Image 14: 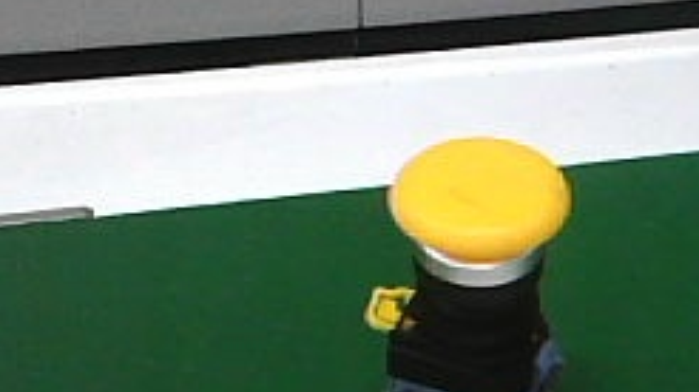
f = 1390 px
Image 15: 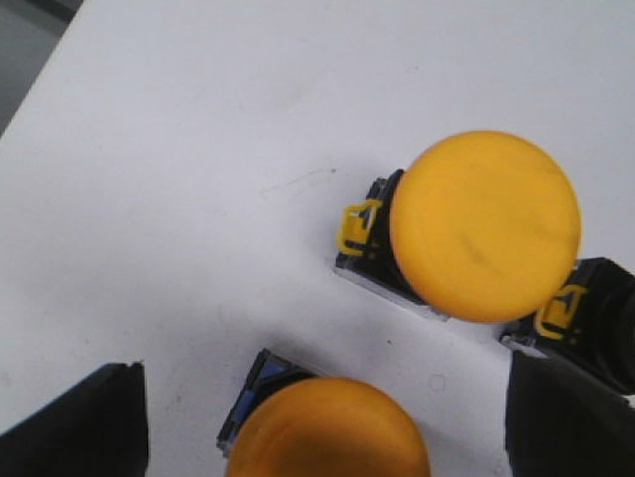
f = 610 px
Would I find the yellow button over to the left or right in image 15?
Right.
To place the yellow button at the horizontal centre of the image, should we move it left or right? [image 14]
Left.
